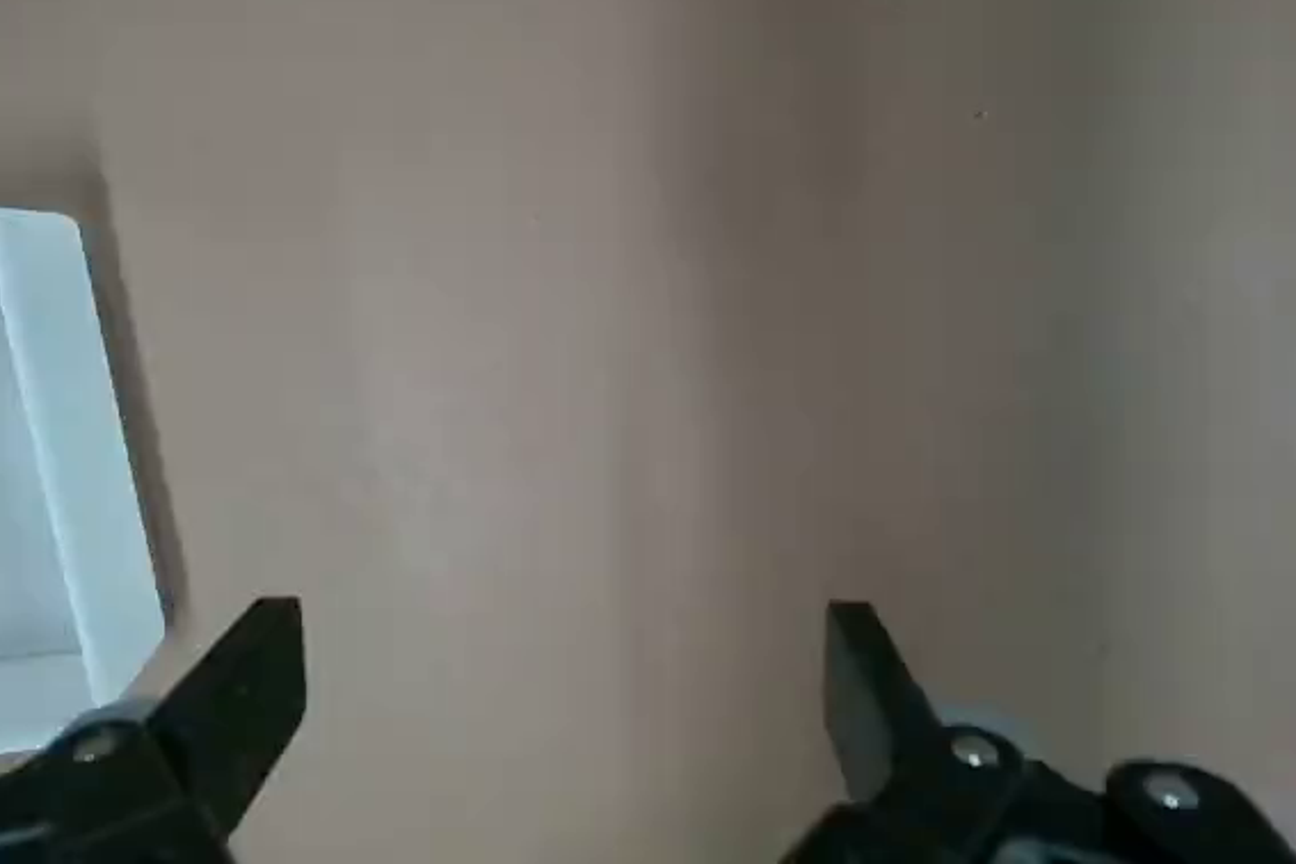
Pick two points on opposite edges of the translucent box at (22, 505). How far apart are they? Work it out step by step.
Physical size: about 31.5 cm
Opposite edges: (22, 211), (22, 748)
Size in the image = 748 - 211 = 537 px
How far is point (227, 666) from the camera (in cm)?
11.7
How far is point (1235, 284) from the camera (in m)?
0.603
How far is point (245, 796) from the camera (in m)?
0.118
